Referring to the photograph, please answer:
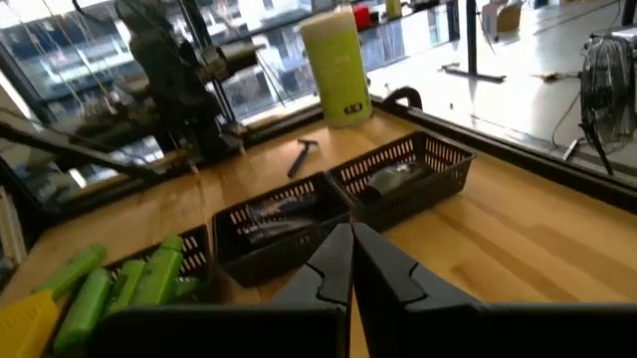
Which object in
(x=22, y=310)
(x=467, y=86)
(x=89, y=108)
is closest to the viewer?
(x=22, y=310)

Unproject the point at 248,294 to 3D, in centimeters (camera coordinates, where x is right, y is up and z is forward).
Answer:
(-8.3, -12.5, 34.9)

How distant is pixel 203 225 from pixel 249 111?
10.399 feet

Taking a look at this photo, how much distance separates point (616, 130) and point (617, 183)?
5.202ft

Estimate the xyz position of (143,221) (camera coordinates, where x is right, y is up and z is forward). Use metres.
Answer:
(-0.312, -0.073, 0.553)

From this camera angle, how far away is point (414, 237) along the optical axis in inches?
14.05

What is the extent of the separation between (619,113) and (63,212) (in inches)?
82.15

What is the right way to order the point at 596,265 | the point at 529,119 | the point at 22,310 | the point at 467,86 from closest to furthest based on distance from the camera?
the point at 596,265, the point at 22,310, the point at 529,119, the point at 467,86

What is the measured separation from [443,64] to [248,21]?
2.086 meters

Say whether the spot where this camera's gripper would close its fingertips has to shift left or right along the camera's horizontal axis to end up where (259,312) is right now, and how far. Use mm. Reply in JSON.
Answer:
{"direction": "left", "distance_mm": 18}

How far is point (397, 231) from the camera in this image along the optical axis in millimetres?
371

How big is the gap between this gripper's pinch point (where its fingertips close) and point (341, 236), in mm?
17

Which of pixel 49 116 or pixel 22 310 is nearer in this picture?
pixel 22 310

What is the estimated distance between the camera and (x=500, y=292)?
0.905ft

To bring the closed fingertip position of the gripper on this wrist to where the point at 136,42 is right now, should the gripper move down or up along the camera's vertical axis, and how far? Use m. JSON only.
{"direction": "up", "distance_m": 0.216}

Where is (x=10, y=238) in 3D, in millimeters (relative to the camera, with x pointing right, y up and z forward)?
(-536, -101, 547)

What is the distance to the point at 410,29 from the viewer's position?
3.721 m

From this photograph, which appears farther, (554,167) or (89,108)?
(89,108)

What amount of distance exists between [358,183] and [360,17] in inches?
82.52

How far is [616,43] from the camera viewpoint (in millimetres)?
1472

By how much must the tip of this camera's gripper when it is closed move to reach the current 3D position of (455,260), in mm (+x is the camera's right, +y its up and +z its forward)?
(118, -61, 208)

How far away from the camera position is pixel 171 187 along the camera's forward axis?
639 mm

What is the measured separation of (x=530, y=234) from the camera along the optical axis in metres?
0.319

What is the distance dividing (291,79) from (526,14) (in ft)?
11.629

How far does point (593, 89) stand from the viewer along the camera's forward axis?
56.14 inches

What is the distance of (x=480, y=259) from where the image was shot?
311 mm

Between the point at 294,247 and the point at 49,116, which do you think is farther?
the point at 49,116
